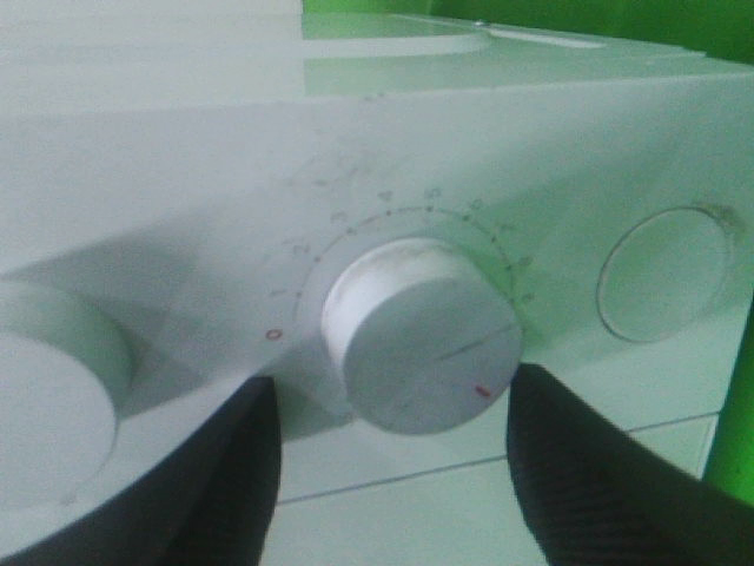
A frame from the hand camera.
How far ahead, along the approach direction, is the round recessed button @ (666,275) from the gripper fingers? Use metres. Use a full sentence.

To be level with the round recessed button @ (666,275), the gripper must still advance 0.02 metres.

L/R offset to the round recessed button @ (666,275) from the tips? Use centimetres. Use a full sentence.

The lateral move that lines the hand up with the round recessed button @ (666,275) is 7 centimetres right.

